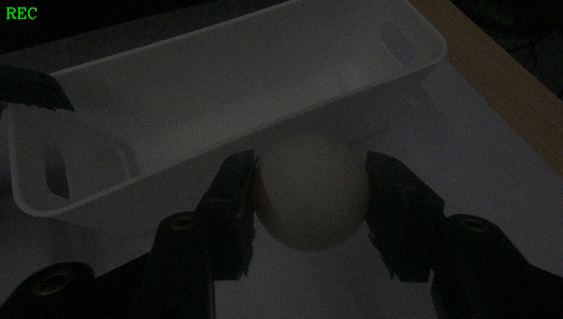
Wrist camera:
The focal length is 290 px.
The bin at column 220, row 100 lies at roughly 27 cm from the camera.
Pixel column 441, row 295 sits 7 cm from the camera.
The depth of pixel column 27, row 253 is 23 cm.
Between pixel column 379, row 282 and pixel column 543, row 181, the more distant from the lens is pixel column 543, row 181.
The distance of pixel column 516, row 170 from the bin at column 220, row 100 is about 28 cm.
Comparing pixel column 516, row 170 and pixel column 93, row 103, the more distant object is pixel column 516, row 170.
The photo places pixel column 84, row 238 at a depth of 23 cm.
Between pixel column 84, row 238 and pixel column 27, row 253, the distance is 4 cm.
